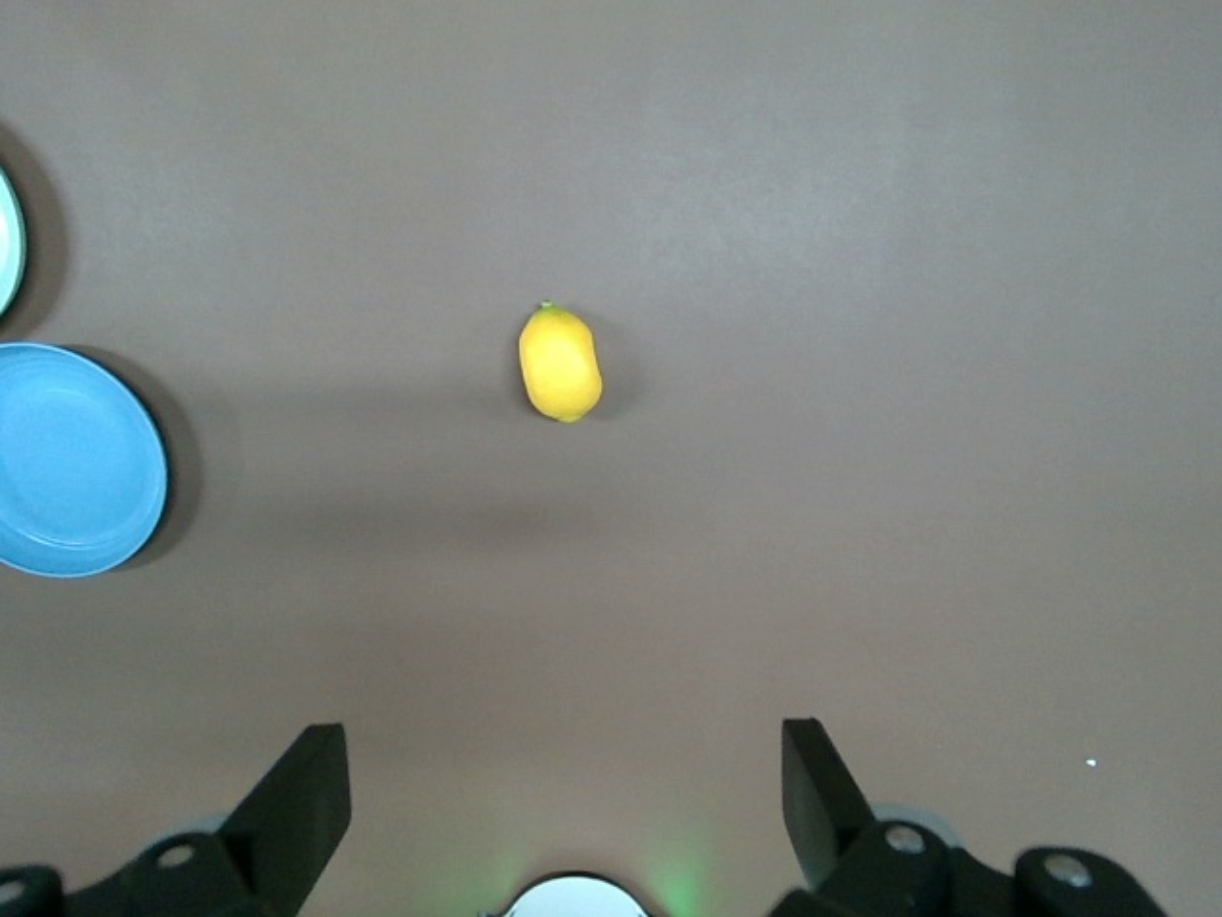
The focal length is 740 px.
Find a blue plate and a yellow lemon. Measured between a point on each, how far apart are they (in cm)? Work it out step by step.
Blue plate: at (67, 459), depth ≈ 60.7 cm
Yellow lemon: at (562, 362), depth ≈ 53.5 cm
Gap in the image plane ≈ 42.2 cm
Depth gap = 60.7 − 53.5 = 7.2 cm
Straight-line distance = √(gap in the image plane² + depth gap²) = √(42.2² + 7.2²) = 42.8 cm
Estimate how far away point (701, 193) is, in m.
0.568
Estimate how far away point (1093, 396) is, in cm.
59.7
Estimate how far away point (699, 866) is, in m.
0.703
